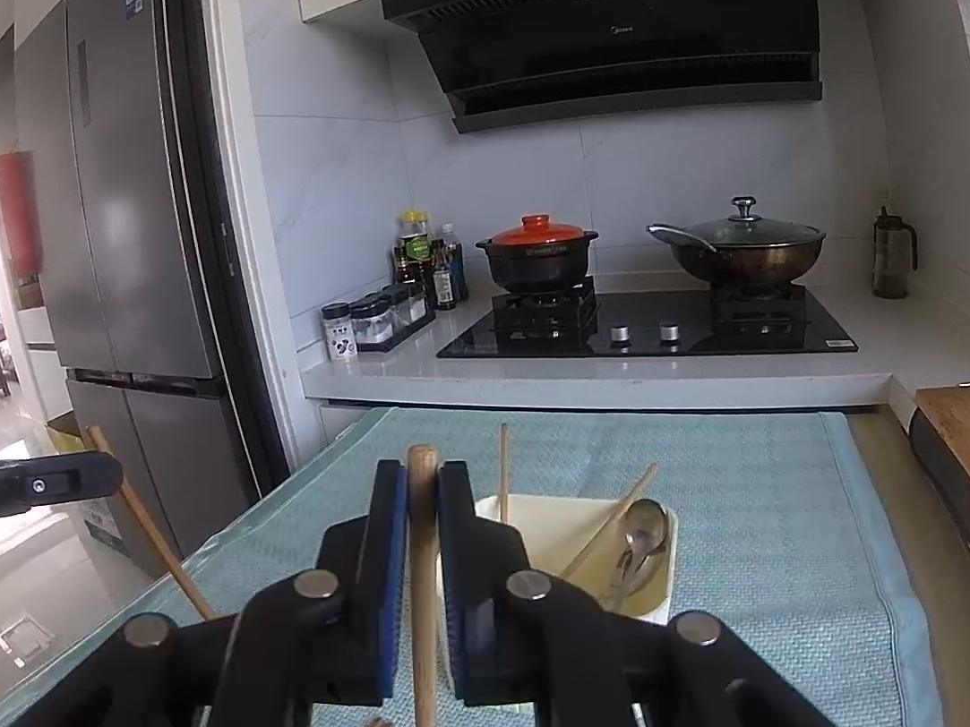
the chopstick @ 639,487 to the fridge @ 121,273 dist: 47.0 inches.
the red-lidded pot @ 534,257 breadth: 8.0 inches.
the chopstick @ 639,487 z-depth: 15.1 inches.
